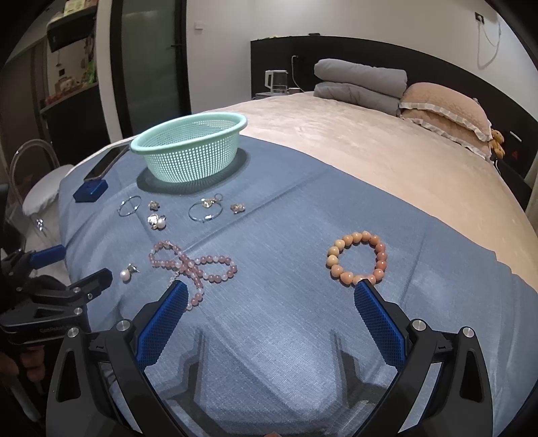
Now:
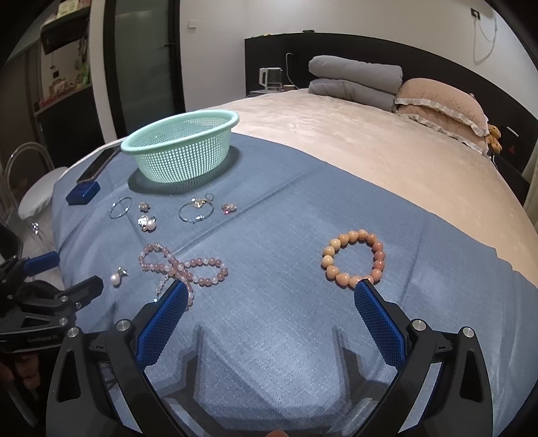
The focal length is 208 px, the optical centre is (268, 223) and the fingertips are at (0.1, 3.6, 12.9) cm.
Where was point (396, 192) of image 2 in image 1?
[399, 196]
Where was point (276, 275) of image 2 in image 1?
[284, 274]
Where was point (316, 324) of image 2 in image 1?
[321, 321]
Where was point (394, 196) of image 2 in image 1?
[397, 200]
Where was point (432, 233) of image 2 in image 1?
[434, 236]
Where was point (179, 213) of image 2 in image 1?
[188, 212]
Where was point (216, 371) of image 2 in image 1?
[225, 364]
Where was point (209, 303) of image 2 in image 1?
[219, 299]
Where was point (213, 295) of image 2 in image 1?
[223, 292]
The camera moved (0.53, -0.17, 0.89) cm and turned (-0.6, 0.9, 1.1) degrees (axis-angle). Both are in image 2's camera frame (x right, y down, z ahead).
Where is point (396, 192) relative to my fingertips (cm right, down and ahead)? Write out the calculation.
Match in image 1: (399, 196)
Lens distortion: too large to triangulate
Depth ≈ 28.0 cm
Right of the camera ≈ 20.2 cm
Down from the camera ≈ -5.0 cm
From the fingertips = (right, down, depth) − fingertips = (20.2, -5.0, 28.0) − (0.1, 3.6, 12.9) = (20.1, -8.6, 15.1) cm
If I closed now, would that point be between the fingertips? no
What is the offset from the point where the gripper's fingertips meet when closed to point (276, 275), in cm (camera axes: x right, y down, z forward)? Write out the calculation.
Match in image 1: (284, 274)
Lens distortion: small
With the camera's turn undone = (284, 274) rotated by (0.6, -0.9, -1.1) degrees = (282, 271)
Shift in x = 282 − 276 = 6 px, too small to triangulate
Depth ≈ 17.8 cm
Right of the camera ≈ 0.7 cm
Down from the camera ≈ 4.6 cm
From the fingertips = (right, down, depth) − fingertips = (0.7, 4.6, 17.8) − (0.1, 3.6, 12.9) = (0.6, 1.0, 4.9) cm
If I closed now, would that point be between the fingertips? no
